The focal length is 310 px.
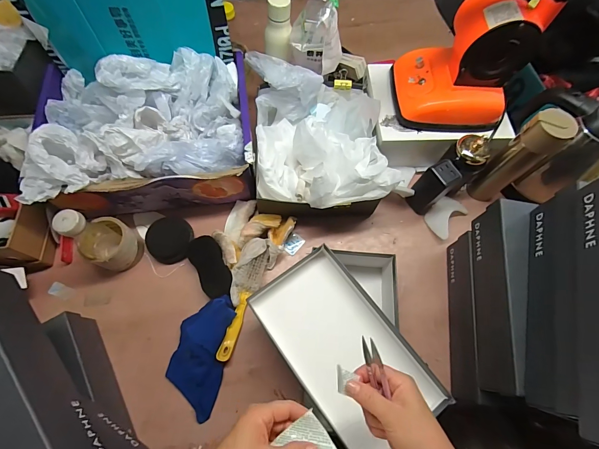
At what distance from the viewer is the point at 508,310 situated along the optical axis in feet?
1.49

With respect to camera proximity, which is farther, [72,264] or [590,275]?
[72,264]

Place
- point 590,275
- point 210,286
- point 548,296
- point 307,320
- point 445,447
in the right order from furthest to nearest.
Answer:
point 210,286 → point 307,320 → point 548,296 → point 590,275 → point 445,447

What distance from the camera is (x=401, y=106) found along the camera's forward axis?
659mm

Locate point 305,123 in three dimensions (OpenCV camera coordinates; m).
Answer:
(0.011, -0.194, 0.596)

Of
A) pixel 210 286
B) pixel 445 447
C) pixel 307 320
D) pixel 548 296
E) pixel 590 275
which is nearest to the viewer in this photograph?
pixel 445 447

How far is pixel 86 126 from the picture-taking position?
0.58 m

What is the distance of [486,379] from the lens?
479 millimetres

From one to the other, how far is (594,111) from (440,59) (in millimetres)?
283

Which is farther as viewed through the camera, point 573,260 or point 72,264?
point 72,264

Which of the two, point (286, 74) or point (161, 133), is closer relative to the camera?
point (161, 133)

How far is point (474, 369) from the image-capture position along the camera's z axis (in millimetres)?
514

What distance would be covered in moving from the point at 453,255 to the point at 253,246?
41.5 centimetres

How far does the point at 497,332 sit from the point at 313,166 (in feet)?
1.37

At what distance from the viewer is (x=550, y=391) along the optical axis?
0.37 m

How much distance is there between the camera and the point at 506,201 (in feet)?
1.68

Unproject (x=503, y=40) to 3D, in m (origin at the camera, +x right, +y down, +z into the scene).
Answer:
(0.347, -0.314, 0.531)

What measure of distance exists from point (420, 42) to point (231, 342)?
0.93 metres

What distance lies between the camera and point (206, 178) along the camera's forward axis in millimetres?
571

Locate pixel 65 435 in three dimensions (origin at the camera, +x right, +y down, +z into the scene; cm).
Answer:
(-24.0, 21.8, 32.1)

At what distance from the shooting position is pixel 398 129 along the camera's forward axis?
2.168ft

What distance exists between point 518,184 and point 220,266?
2.281 ft

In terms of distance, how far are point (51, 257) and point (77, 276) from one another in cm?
6.0
